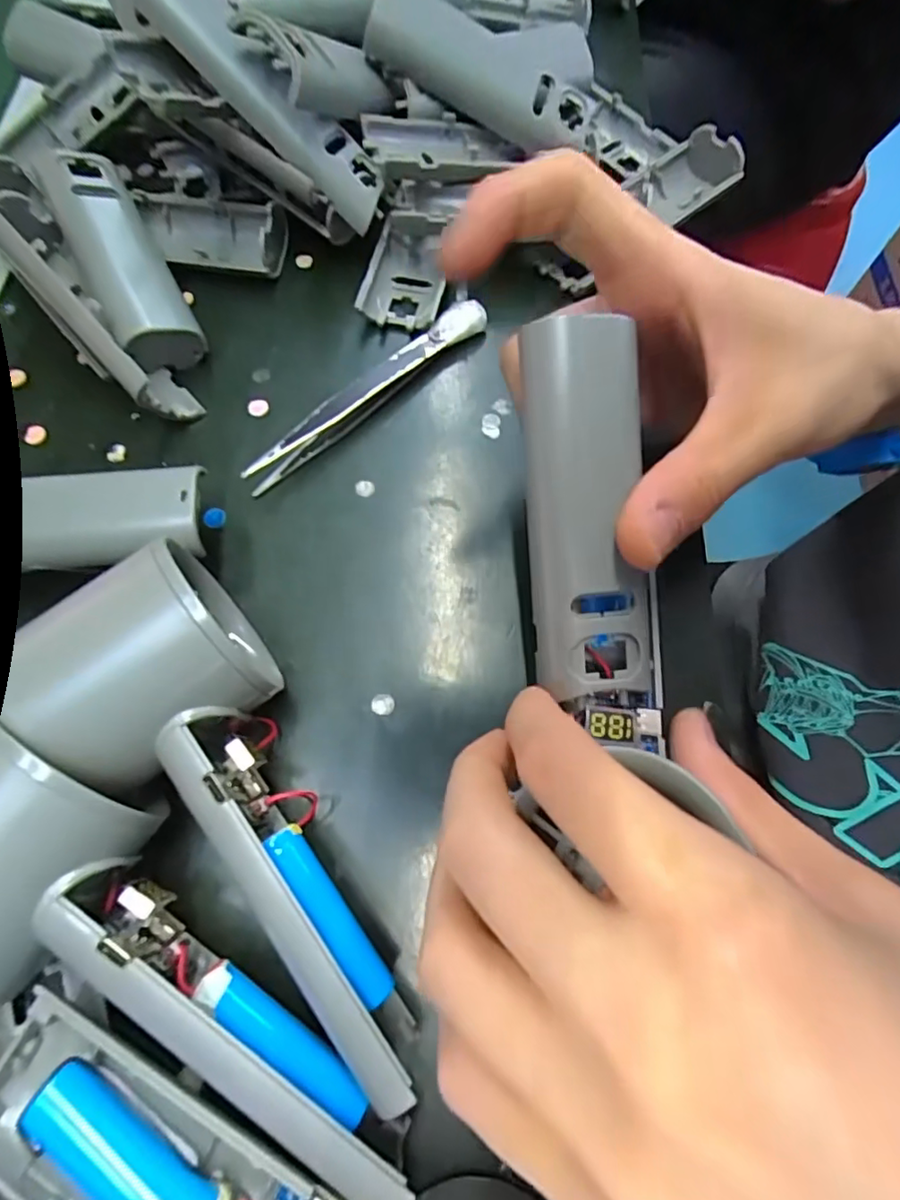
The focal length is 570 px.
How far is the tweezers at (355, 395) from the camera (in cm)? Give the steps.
Edge pixels: (243, 480), (480, 305)
Actual size parallel to the image plane ≈ 12.0 cm
Size in pixels = √((480 − 243)² + (480 − 305)²) = 295 px
Depth = focal length × actual size ÷ size in pixels = 570 × 12.0 ÷ 295 = 23.2 cm
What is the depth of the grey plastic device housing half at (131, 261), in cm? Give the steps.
Edge pixels: (58, 150), (175, 372)
Actual size parallel to the image plane ≈ 10.6 cm
Size in pixels = √((175 − 58)² + (372 − 150)²) = 251 px
Depth = focal length × actual size ÷ size in pixels = 570 × 10.6 ÷ 251 = 24.1 cm
